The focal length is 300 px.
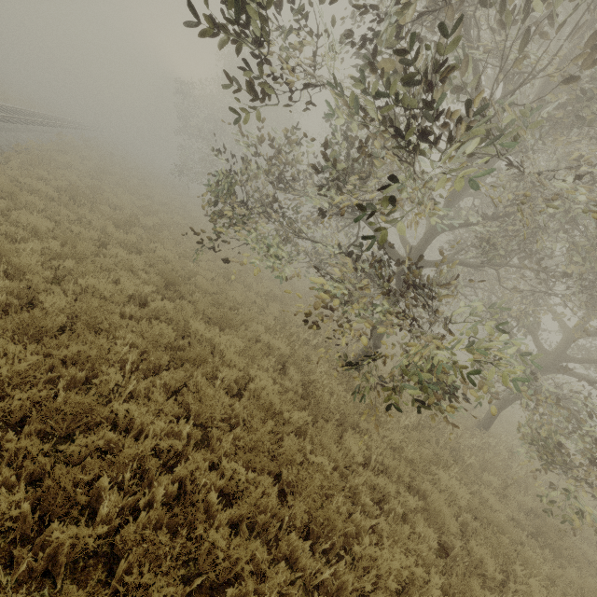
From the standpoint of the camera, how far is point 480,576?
4961mm

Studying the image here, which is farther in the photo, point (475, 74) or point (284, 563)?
point (475, 74)

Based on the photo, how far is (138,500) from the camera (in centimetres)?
360

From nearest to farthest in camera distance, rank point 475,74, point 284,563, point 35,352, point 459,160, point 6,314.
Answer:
point 459,160 → point 284,563 → point 35,352 → point 6,314 → point 475,74

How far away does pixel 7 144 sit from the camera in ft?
44.1

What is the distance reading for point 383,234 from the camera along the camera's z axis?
3.61m

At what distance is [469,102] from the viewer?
2.99 meters

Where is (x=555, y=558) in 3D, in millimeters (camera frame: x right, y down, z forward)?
(5589, 5650, 6492)

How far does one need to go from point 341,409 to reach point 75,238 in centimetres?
820

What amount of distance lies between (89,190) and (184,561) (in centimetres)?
1481

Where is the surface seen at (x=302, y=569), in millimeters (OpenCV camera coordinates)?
(53, 3408, 3754)

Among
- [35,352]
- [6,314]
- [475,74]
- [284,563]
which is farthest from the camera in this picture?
[475,74]

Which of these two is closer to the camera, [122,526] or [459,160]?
[459,160]

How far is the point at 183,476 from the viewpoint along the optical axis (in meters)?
3.85

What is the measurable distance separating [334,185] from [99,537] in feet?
25.2

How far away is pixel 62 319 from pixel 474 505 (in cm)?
884

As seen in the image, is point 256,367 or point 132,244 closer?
point 256,367

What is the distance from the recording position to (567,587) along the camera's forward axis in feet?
18.1

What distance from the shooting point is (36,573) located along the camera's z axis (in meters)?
2.62

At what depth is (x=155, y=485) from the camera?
3633 mm

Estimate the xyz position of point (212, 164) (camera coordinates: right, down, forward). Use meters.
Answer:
(-8.15, -12.64, 28.19)

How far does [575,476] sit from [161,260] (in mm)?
12103

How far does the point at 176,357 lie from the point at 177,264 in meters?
4.68
